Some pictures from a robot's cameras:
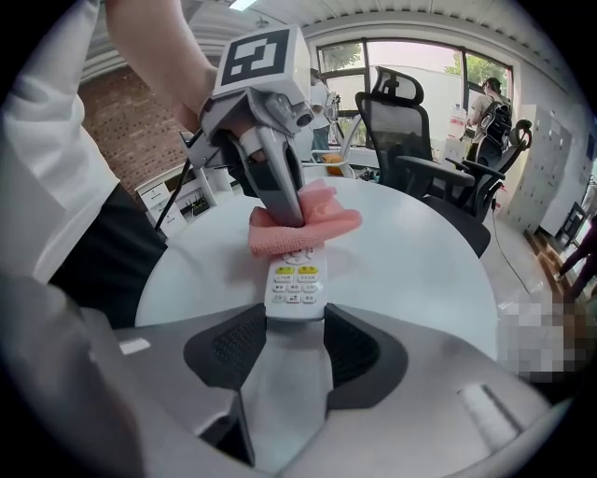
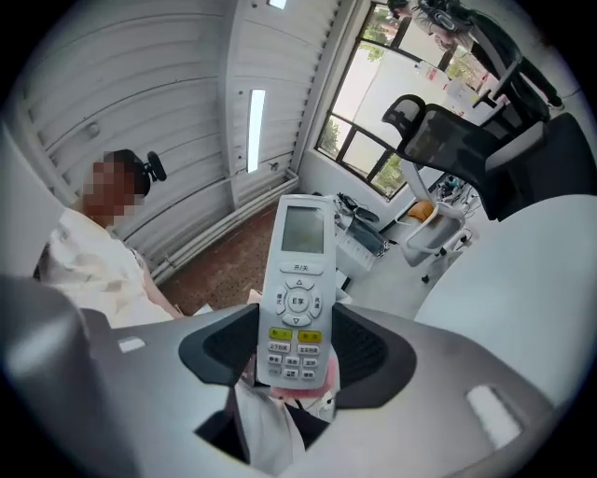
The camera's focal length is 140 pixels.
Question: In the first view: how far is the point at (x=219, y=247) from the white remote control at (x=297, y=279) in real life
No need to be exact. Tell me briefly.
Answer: Roughly 141 mm in a straight line.

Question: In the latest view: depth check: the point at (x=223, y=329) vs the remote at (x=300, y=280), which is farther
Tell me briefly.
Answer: The farther one is the remote at (x=300, y=280).

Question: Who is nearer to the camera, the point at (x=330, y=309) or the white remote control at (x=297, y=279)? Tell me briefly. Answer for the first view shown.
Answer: That would be the point at (x=330, y=309).

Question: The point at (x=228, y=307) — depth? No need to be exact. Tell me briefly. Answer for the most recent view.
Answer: Depth: 2033 mm.

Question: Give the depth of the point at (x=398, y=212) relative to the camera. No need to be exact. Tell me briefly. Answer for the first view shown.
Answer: I'd say 200 mm.

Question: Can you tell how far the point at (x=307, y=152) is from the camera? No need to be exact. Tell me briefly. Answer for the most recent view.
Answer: Around 3071 mm.

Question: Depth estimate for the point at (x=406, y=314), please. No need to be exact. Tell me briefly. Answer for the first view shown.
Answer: Approximately 95 mm.

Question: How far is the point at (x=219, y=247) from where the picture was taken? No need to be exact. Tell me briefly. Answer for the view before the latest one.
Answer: 195 mm from the camera.

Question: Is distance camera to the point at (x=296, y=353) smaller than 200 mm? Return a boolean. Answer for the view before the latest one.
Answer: True

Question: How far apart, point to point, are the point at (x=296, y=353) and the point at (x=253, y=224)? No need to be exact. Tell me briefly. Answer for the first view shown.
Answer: 123 mm

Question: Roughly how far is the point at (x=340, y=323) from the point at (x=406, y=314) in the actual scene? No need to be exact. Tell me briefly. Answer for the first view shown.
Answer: Somewhere around 70 mm.

